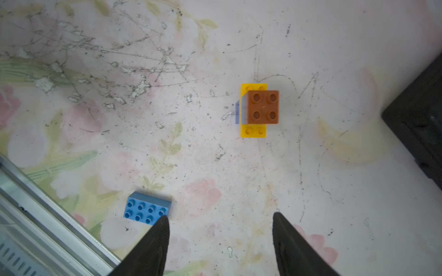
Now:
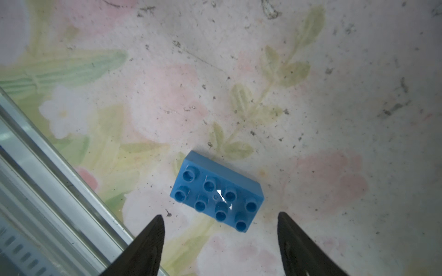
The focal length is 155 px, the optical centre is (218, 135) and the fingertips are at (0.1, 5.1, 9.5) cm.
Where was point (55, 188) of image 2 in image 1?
[58, 228]
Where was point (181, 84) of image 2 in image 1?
[125, 161]
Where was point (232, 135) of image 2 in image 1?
[153, 180]
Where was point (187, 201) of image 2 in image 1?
[131, 217]
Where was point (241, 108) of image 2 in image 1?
[155, 167]
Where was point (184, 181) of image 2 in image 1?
[128, 207]
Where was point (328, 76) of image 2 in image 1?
[189, 147]
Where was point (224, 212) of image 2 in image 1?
[149, 219]
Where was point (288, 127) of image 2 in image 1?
[178, 172]
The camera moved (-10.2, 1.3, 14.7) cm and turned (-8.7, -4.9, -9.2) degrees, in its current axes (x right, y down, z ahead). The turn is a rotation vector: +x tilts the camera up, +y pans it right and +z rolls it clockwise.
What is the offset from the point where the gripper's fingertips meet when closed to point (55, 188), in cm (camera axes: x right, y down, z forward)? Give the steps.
Same point in image 1: (58, 228)
Lens distortion: small
Without the rotation = (58, 228) rotated by (8.7, 4.9, 9.2) degrees = (82, 171)
Shift in x = 82 − 55 = 27 px
Pixels from centre = 82 − 218 = -136 px
Depth = (focal length × move right − pixels from centre × move ahead) / shift = (155 × (-10.2) − (-136) × 14.7) / 27 = (-1581 − (-1999.2)) / 27 = 418.2 / 27 = 15.5 cm
Right of the camera ≈ -16.4 cm
Down from the camera ≈ 5.0 cm
Offset = (right, down, depth) − fingertips = (-16.4, 5.0, 15.5) − (0.1, 5.1, 9.5) = (-16.5, -0.1, 6.0) cm
Between the fingers? no
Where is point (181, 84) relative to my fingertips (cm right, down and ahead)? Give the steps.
Same point in image 1: (125, 161)
Lens distortion: small
Without the rotation = (125, 161) rotated by (8.7, 4.9, 9.2) degrees = (142, 123)
Shift in x = 142 − 181 = -39 px
Pixels from centre = 142 − 218 = -76 px
Depth = (focal length × move right − pixels from centre × move ahead) / shift = (155 × (-10.2) − (-76) × 14.7) / (-39) = (-1581 − (-1117.2)) / (-39) = -463.8 / (-39) = 11.9 cm
Right of the camera ≈ -2.8 cm
Down from the camera ≈ -3.6 cm
Offset = (right, down, depth) − fingertips = (-2.8, -3.6, 11.9) − (0.1, 5.1, 9.5) = (-2.9, -8.7, 2.4) cm
Between the fingers? no
